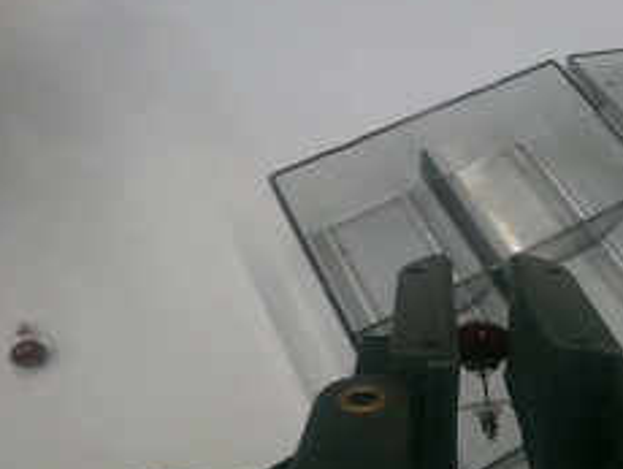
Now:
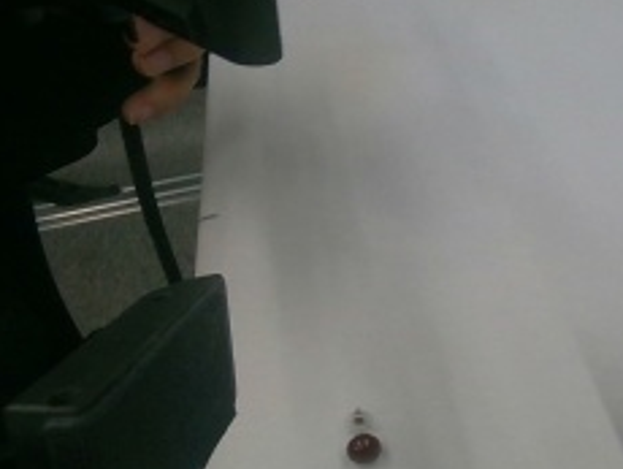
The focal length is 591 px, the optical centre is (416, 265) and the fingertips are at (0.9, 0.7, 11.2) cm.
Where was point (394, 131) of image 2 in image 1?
[49, 52]
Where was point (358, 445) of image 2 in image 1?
[20, 351]
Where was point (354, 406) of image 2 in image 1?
[19, 318]
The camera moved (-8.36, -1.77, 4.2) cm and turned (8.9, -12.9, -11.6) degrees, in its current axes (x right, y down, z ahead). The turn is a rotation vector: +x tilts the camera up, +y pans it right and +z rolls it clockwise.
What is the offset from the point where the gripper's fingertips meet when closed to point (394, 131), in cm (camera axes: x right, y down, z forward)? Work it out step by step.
Match in image 1: (49, 52)
Lens distortion: small
Corrected for the turn = (49, 52) rotated by (-8.9, 12.9, 11.6) degrees = (258, 119)
Disparity in x = 258 - 394 = -136 px
Pixels from centre = 258 - 416 = -158 px
Depth = (focal length * move right - pixels from centre * move ahead) / disparity = (591 * (-8.36) - (-158) * 4.2) / (-136) = (-4940.76 - (-663.6)) / (-136) = -4277.16 / (-136) = 31.4 cm
Right of the camera = (x - centre x) * depth / focal length = (394 - 416) * 31.4 / 591 = -1.2 cm
Down from the camera = (y - centre y) * depth / focal length = (131 - 265) * 31.4 / 591 = -7.1 cm
Offset = (right, down, depth) - fingertips = (-1.2, -7.1, 31.4) - (0.9, 0.7, 11.2) = (-2.1, -7.8, 20.2) cm
If I closed now, would that point be between the fingertips? no
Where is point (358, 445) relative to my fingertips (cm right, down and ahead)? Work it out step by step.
Match in image 1: (20, 351)
Lens distortion: small
Corrected for the turn = (20, 351) rotated by (-8.9, 12.9, 11.6) degrees = (166, 369)
Disparity in x = 166 - 358 = -192 px
Pixels from centre = 166 - 416 = -250 px
Depth = (focal length * move right - pixels from centre * move ahead) / disparity = (591 * (-8.36) - (-250) * 4.2) / (-192) = (-4940.76 - (-1050)) / (-192) = -3890.76 / (-192) = 20.3 cm
Right of the camera = (x - centre x) * depth / focal length = (358 - 416) * 20.3 / 591 = -2.0 cm
Down from the camera = (y - centre y) * depth / focal length = (445 - 265) * 20.3 / 591 = 6.2 cm
Offset = (right, down, depth) - fingertips = (-2.0, 6.2, 20.3) - (0.9, 0.7, 11.2) = (-2.9, 5.5, 9.1) cm
If I closed now, would that point be between the fingertips? no
